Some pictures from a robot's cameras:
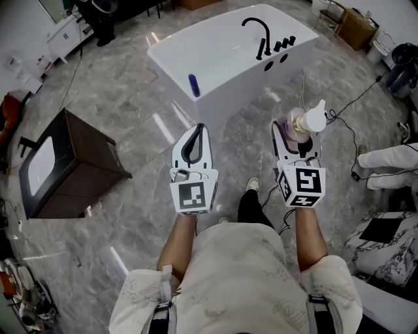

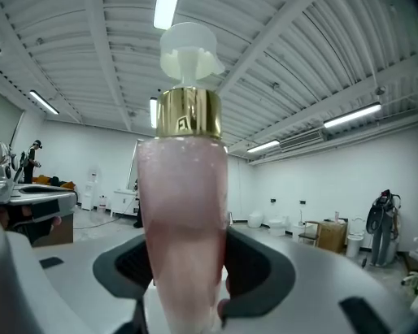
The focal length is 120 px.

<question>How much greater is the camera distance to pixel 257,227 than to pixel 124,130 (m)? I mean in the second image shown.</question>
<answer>0.82</answer>
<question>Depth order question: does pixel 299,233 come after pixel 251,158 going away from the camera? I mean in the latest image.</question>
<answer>No</answer>
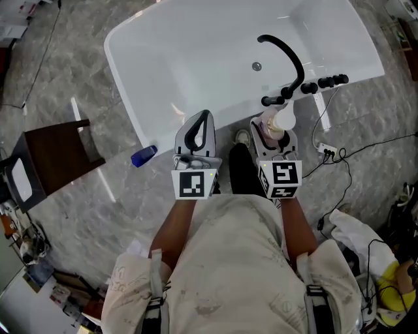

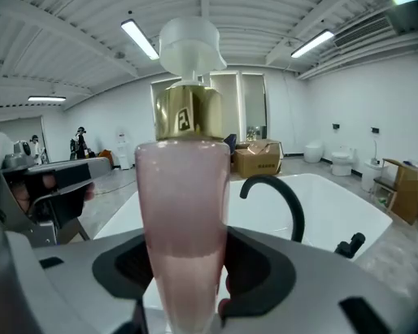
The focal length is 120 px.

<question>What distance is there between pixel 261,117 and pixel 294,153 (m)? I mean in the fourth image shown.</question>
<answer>1.76</answer>
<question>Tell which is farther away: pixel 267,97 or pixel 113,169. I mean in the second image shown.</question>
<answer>pixel 113,169</answer>
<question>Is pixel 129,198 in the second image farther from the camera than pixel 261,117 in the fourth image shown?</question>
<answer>No</answer>
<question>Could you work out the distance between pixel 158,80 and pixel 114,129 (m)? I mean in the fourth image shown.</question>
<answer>2.27</answer>
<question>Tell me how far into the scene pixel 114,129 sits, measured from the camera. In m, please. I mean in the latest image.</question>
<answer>3.47</answer>
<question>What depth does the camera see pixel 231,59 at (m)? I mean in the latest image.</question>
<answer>2.81</answer>
